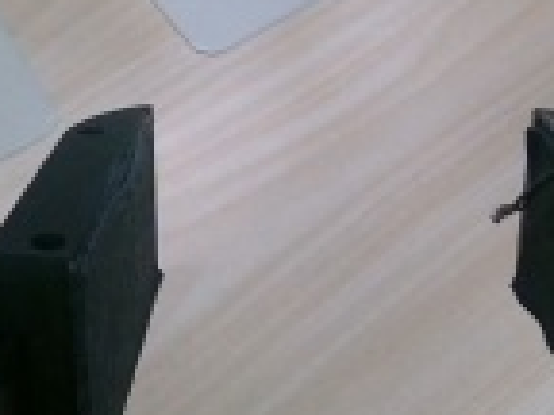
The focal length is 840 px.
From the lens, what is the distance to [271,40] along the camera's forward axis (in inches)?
12.44

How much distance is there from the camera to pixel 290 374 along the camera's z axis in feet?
0.865

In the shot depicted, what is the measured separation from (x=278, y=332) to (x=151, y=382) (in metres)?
0.042

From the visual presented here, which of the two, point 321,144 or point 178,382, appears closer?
point 178,382

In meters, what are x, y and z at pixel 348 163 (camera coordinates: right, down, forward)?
(0.025, -0.016, 0.296)

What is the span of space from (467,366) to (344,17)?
0.460ft

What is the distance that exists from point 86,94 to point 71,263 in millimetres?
239

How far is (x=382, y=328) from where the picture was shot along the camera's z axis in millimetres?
271

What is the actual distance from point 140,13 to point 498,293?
167mm

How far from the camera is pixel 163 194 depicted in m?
0.285

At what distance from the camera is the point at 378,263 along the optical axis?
0.281 metres

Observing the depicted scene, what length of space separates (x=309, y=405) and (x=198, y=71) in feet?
0.416

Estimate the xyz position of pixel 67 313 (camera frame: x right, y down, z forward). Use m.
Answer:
(-0.018, 0.009, 0.074)

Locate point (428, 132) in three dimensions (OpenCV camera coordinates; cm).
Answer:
(5.5, -2.8, 30.3)

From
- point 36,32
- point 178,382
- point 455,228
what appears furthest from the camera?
point 36,32

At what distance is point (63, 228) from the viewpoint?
77mm

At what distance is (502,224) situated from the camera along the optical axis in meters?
0.290

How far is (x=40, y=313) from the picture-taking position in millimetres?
74

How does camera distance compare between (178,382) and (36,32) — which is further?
(36,32)

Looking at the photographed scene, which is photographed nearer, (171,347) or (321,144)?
(171,347)

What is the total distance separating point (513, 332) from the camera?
0.899ft

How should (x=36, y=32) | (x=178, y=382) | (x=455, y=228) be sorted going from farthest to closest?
(x=36, y=32), (x=455, y=228), (x=178, y=382)

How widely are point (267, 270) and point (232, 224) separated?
0.065 feet
